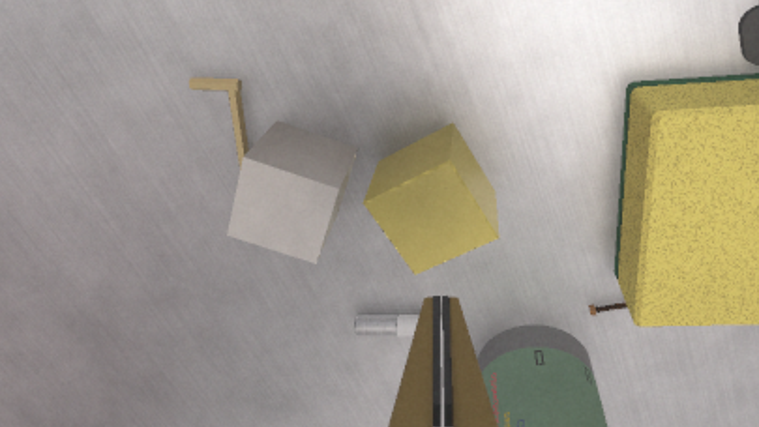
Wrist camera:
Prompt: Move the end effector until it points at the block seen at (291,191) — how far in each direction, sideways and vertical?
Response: 5.6 centimetres left, 0.4 centimetres up

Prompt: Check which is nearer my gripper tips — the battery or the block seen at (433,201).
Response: the block

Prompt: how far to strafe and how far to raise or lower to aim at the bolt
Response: 8.1 centimetres right, 7.3 centimetres down

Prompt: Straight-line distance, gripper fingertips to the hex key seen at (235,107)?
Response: 12.9 centimetres

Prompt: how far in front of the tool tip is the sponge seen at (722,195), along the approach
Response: 4.9 centimetres

